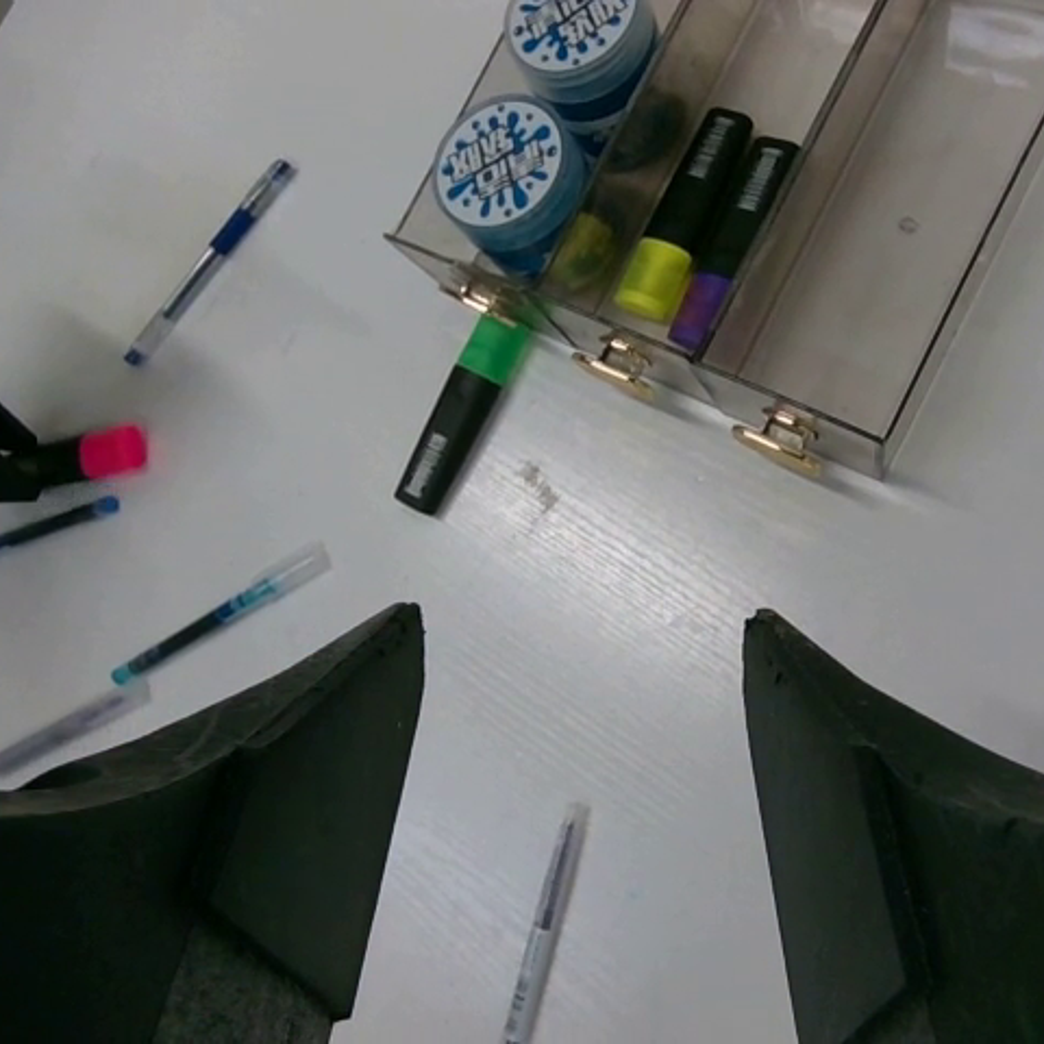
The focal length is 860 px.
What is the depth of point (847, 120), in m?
0.365
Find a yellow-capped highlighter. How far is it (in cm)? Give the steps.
Position in the image: (660, 270)
Endpoints: (640, 316), (730, 111)
Size in the image = √((730 - 640)² + (316 - 111)²) = 224 px
Actual size ≈ 10.8 cm
Depth = focal length × actual size / size in the image = 860 × 10.8 / 224 = 41.5 cm
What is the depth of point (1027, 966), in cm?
5.3
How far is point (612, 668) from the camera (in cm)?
38.4
